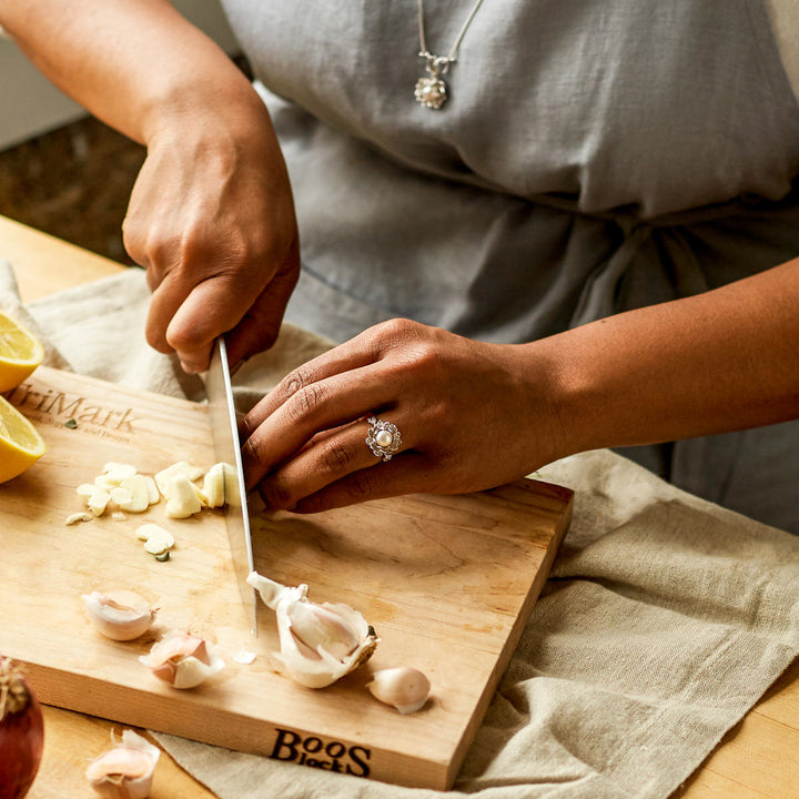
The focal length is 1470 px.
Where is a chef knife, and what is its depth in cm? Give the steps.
Pixel: (234, 458)
Endpoints: (214, 343), (254, 634)
Span in pixels = √((254 − 214)² + (634 − 343)²) = 294 px
True span ≈ 16.5 cm
Distance = focal length × true span ÷ span in pixels = 1470 × 16.5 ÷ 294 = 82.5 cm
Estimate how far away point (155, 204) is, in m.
0.912
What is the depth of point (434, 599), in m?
0.785
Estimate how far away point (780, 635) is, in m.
0.800
